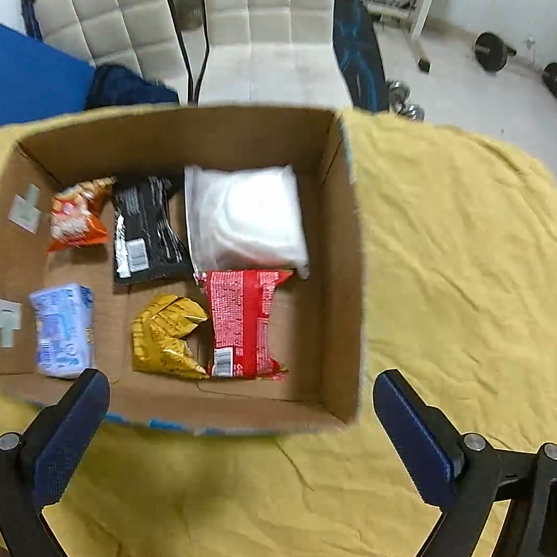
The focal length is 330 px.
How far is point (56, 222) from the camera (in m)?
0.302
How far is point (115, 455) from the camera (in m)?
0.294
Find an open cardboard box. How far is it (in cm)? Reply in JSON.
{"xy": [340, 265], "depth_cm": 26.2}
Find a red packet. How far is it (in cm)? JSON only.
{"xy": [245, 319], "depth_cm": 27.2}
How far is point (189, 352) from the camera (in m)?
0.286
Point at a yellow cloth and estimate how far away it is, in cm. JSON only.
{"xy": [463, 265], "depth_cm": 31.9}
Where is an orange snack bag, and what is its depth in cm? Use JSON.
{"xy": [76, 222], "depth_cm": 29.9}
